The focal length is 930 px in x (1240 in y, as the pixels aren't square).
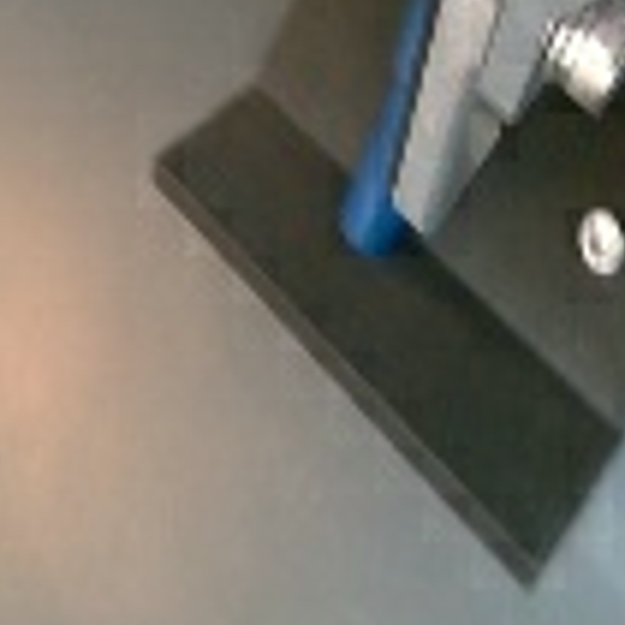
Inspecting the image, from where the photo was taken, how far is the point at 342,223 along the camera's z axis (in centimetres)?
24.7

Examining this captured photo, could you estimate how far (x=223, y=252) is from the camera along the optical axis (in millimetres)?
240

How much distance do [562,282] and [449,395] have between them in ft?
0.12

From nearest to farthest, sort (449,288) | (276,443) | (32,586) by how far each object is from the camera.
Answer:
(449,288)
(276,443)
(32,586)

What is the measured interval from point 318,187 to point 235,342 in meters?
0.05

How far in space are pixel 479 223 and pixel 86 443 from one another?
0.13 m

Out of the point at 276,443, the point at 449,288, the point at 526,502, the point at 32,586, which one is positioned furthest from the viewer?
the point at 32,586

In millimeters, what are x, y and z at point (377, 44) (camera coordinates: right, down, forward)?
(18, -56, 258)

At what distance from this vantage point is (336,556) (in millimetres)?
265

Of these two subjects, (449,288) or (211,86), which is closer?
(449,288)

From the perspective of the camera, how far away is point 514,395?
23.4 cm

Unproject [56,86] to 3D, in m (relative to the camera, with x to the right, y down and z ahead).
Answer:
(-0.086, -0.057, 0.303)

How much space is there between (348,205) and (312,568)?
7.8 centimetres

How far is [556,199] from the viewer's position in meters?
0.24

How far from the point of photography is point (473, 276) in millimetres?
247

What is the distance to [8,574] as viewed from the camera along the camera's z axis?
0.30 metres

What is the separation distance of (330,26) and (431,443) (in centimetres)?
9.5

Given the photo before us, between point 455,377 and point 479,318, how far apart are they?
18 mm

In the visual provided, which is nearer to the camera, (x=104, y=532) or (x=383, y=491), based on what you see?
(x=383, y=491)

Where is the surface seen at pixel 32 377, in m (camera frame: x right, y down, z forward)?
(-0.093, 0.017, 0.303)

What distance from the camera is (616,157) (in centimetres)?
23.6

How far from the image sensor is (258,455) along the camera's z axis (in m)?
0.27

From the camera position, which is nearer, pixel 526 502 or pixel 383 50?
pixel 526 502
